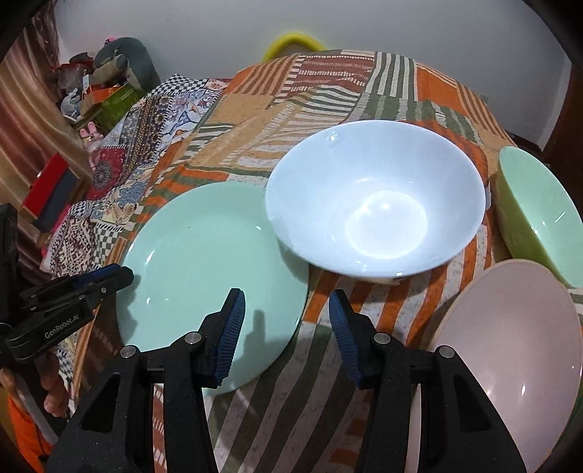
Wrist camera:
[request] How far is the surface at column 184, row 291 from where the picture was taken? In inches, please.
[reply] Roughly 6.9 inches from the viewpoint.
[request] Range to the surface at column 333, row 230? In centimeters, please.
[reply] 16.2 centimeters or so.
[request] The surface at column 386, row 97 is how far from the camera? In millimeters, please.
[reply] I'd say 317 millimeters.
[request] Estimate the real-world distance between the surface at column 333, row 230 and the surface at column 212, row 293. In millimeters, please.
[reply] About 105 millimeters.
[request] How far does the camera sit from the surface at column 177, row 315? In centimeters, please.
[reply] It's about 16.5 centimeters away.
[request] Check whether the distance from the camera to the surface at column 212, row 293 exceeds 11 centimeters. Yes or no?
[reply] yes
